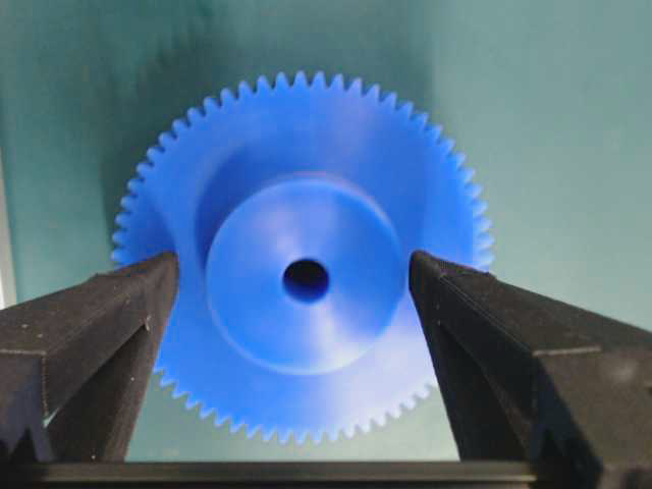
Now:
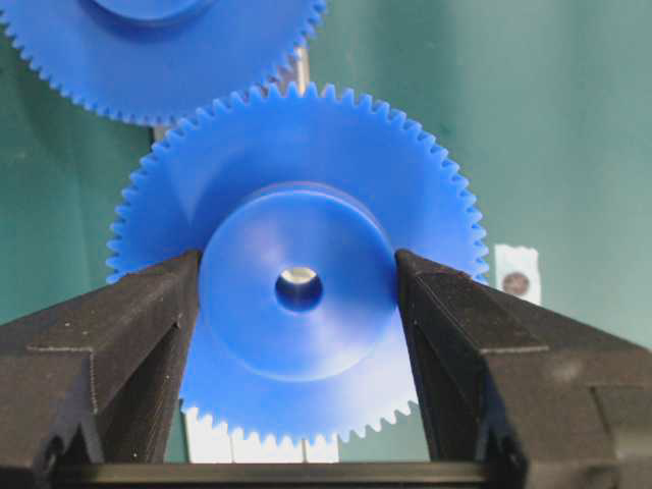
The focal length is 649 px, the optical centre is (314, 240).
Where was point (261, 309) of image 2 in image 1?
moved
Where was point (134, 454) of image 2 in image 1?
on the gripper
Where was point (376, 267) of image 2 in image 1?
moved
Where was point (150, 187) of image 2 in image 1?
moved
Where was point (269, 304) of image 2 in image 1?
moved
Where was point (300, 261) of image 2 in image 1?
moved
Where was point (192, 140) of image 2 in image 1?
moved
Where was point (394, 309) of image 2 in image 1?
moved
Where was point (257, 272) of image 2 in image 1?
moved
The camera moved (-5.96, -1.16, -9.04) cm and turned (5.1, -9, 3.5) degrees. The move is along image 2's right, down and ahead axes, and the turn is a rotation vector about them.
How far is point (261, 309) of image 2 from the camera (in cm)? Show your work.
In image 1: it moved, so can't triangulate
Estimated depth ≈ 16.2 cm
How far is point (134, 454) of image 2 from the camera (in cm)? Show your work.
In image 1: it moves with the camera, so can't triangulate
Estimated depth ≈ 12.1 cm
